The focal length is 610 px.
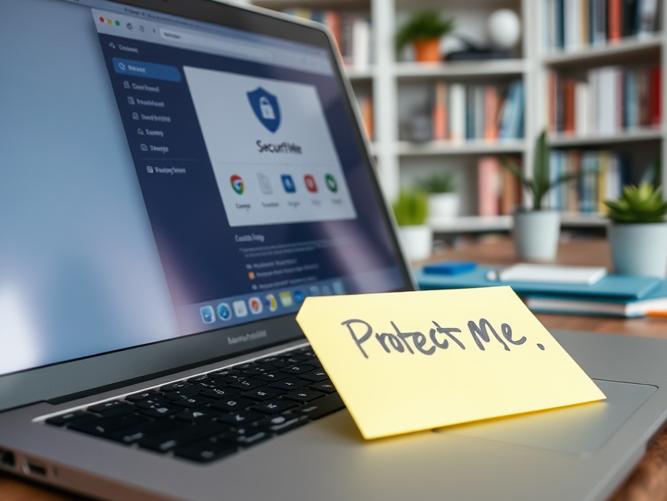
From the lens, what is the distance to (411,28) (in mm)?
2580

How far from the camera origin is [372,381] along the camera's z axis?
326mm

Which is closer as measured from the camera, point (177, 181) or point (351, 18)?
point (177, 181)

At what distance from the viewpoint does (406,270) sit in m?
0.69

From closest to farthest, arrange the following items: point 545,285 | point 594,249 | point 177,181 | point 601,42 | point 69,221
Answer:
point 69,221 → point 177,181 → point 545,285 → point 594,249 → point 601,42

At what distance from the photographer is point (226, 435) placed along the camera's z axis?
301mm

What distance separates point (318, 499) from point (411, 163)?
282 cm

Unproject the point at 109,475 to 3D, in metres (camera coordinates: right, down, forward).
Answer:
(-0.10, 0.10, 0.26)

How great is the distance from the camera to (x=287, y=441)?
0.99ft

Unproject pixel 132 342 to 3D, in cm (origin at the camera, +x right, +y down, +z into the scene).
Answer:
(-14, 6, 42)

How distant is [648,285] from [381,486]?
1.99 feet

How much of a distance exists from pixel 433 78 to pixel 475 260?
6.25 feet

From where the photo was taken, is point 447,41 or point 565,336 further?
point 447,41

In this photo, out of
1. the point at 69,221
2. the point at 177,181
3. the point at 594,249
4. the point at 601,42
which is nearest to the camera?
the point at 69,221

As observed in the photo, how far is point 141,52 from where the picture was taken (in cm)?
50

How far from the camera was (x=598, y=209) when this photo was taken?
255cm

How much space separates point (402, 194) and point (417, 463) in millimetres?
1260

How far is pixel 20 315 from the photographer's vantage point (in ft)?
1.23

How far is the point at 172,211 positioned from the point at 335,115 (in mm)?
267

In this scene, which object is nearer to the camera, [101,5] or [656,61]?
[101,5]

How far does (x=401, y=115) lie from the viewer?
2979 millimetres

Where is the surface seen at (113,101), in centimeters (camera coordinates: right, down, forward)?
(-17, -11, 46)

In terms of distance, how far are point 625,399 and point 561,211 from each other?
2.46 m
